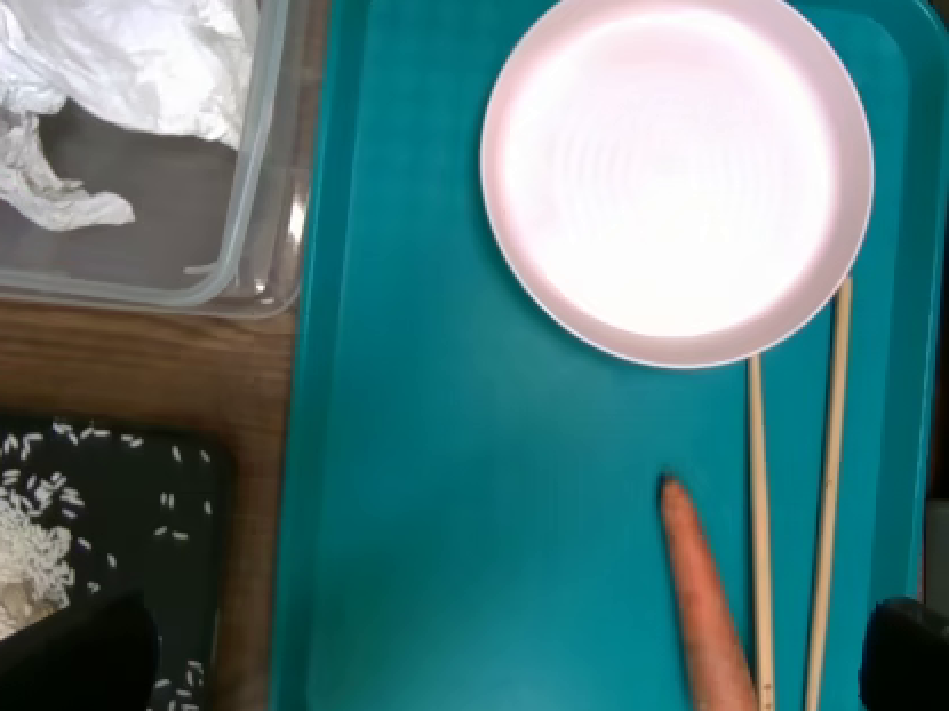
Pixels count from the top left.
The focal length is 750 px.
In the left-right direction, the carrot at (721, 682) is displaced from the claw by 95 millimetres to the right.
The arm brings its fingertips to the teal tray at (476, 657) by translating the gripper 17 millimetres to the left, 207 millimetres down and 183 millimetres forward.
